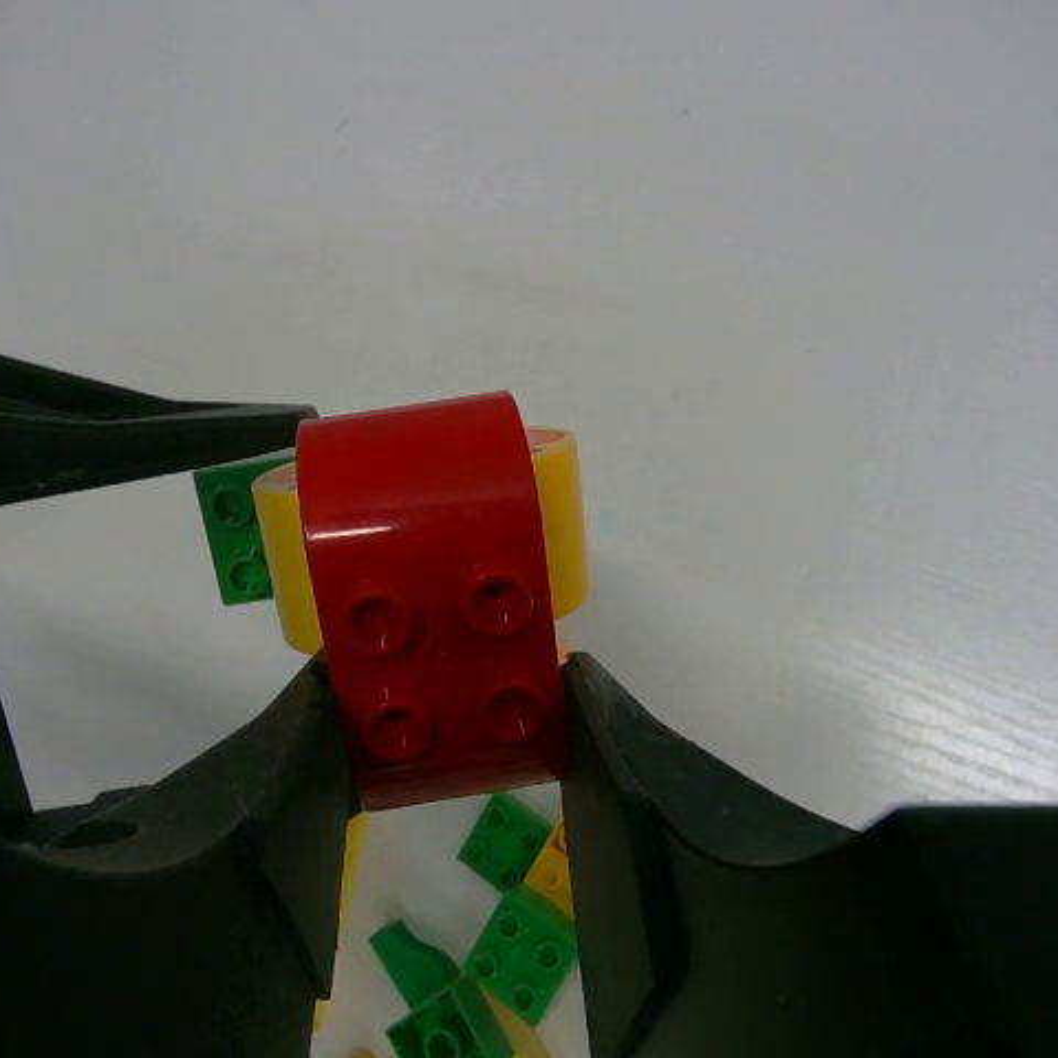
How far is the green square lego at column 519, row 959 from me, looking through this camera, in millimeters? 286
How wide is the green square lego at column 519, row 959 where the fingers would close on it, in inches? 1.1
